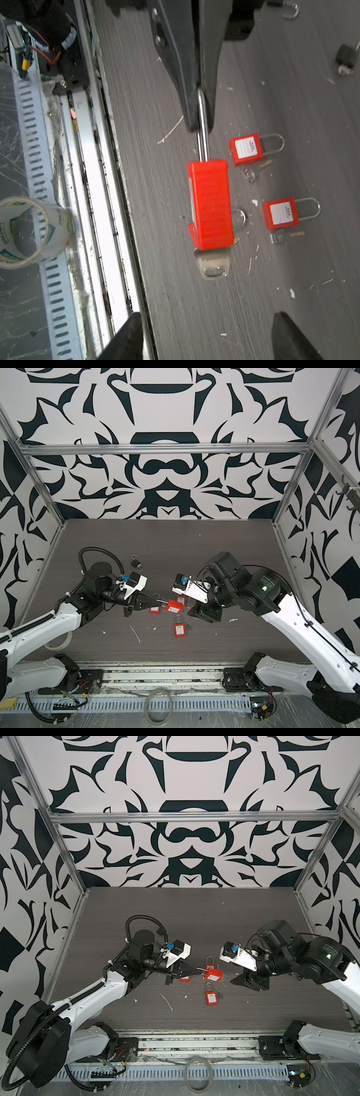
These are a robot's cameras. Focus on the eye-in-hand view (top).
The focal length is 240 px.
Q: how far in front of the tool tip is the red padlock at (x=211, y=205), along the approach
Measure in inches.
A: 1.8 inches.
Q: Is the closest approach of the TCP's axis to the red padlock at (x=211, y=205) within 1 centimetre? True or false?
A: False.
